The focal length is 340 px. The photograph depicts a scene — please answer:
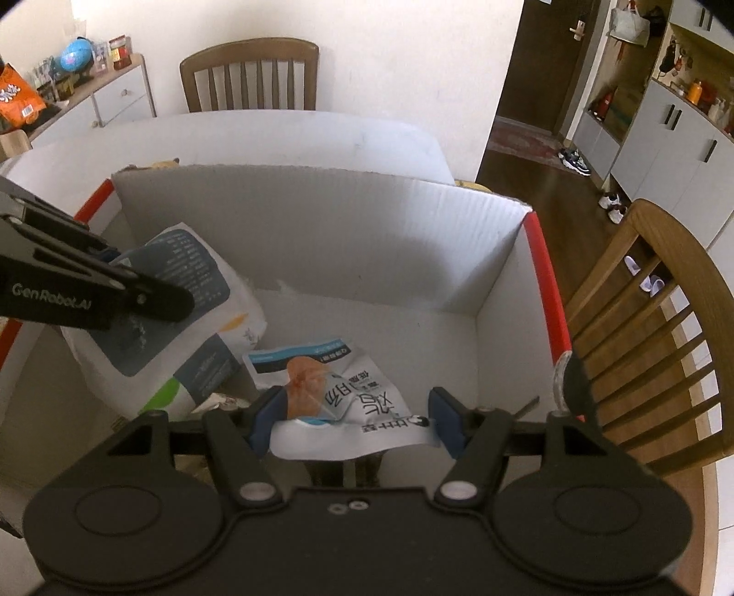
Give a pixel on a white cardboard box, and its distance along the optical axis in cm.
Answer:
[321,229], 20.8 cm

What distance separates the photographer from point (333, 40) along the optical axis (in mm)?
822

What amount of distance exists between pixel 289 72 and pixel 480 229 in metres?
1.065

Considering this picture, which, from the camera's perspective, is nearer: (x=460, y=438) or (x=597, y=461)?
(x=597, y=461)

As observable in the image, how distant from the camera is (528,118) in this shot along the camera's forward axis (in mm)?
2248

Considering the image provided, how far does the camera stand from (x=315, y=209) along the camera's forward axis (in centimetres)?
19.5

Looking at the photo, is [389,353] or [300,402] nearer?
[300,402]

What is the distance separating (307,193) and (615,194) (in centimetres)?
243.7

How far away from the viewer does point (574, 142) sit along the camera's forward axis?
2.132 meters

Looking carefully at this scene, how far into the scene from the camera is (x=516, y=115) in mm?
2242

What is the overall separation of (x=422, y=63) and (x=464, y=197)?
3.356ft

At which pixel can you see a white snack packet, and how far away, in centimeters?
(330, 390), 14.8 centimeters

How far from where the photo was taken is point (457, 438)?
100mm

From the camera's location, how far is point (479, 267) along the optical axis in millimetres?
215

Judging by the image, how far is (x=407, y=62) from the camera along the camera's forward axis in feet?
2.865

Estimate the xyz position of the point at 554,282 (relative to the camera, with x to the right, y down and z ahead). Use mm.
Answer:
(91, -15, 141)

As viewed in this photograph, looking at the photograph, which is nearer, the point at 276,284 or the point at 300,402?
the point at 300,402

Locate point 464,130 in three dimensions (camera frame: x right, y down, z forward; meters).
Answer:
(0.374, -0.655, 1.061)

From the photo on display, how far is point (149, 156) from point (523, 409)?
1.742 ft
